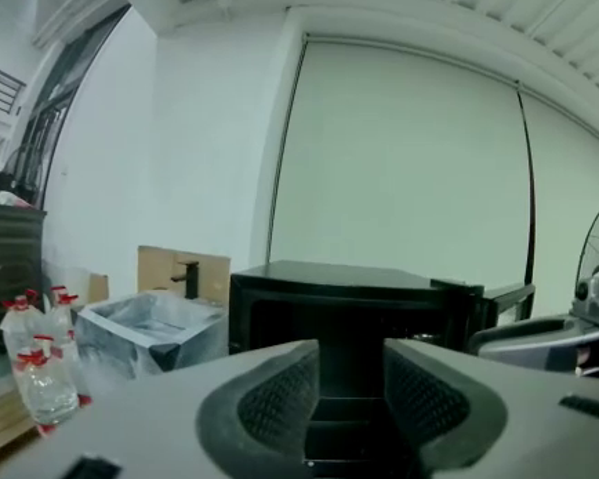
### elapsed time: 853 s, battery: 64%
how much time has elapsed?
853 seconds

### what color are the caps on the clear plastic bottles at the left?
the bottle caps are red.

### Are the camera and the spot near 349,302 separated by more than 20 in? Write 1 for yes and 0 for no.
0

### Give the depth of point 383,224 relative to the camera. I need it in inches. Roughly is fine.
About 42 in.

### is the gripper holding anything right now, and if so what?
nothing, it's empty

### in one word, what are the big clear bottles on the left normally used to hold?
water

